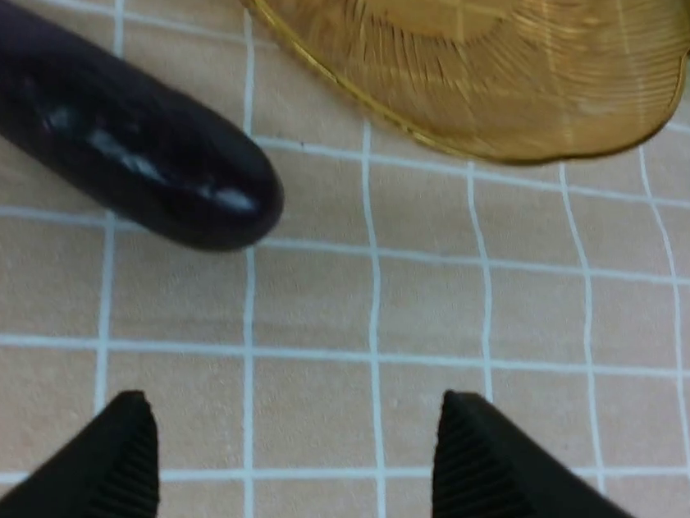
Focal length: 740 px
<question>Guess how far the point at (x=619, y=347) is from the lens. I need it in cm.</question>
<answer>31.1 cm</answer>
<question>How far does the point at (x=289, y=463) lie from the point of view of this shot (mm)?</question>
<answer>242 mm</answer>
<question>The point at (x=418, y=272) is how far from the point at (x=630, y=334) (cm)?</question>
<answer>9.9 cm</answer>
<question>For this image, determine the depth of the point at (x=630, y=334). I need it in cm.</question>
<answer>31.5 cm</answer>
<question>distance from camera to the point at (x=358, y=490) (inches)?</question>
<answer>9.8 in</answer>
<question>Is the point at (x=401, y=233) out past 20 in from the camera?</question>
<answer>no</answer>
